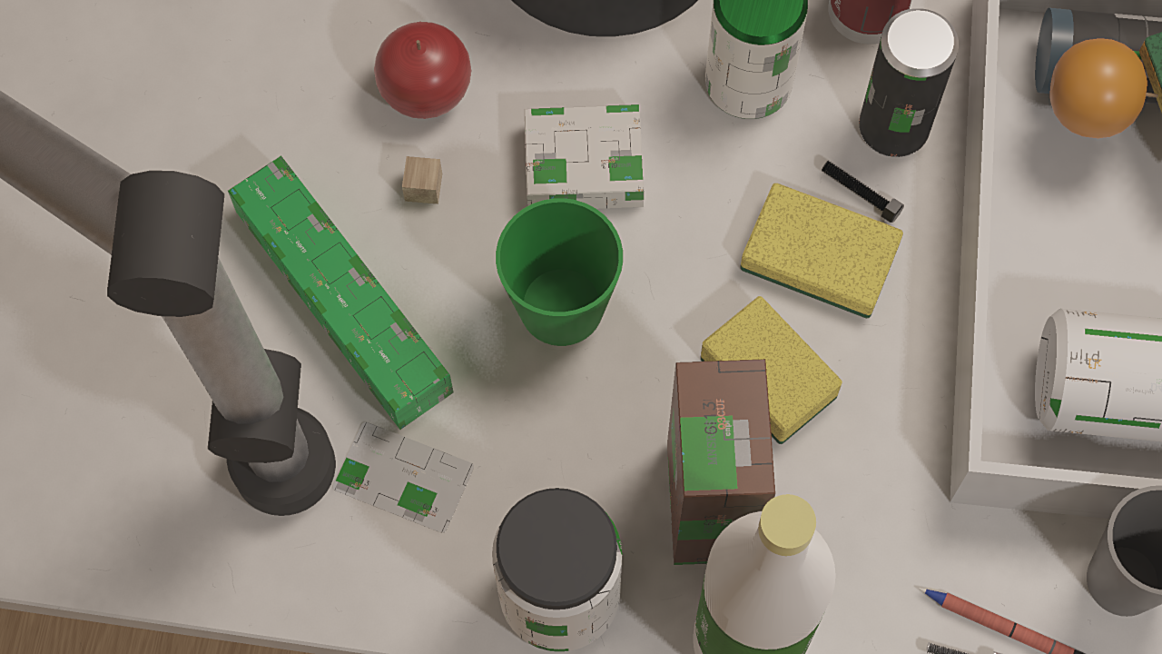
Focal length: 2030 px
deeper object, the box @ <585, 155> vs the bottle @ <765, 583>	the box
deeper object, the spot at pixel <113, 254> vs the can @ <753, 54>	the can @ <753, 54>
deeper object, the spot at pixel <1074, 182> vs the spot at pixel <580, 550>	the spot at pixel <1074, 182>
